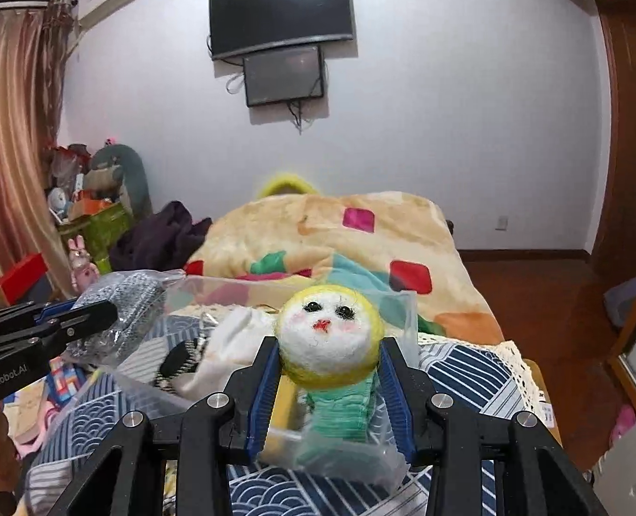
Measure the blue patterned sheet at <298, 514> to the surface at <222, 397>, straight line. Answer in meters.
0.16 meters

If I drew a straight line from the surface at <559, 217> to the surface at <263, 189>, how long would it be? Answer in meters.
1.92 meters

